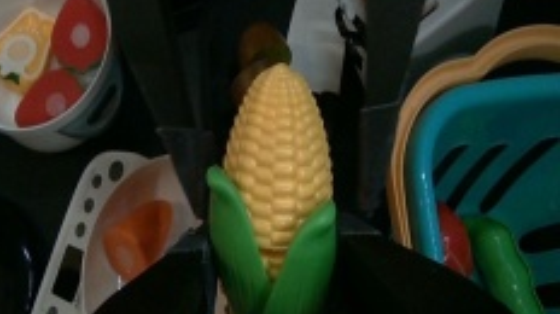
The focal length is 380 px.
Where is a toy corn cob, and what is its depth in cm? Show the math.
Position in the image: (271, 218)
Endpoints: (210, 220), (333, 214)
Apparent size = √((333 − 210)² + (220 − 214)²) = 123 px
Real size ≈ 3.4 cm
Distance = focal length × real size ÷ apparent size = 380 × 3.4 ÷ 123 = 10.5 cm
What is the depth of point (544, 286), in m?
0.299
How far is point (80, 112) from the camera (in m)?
0.271
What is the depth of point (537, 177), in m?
0.274
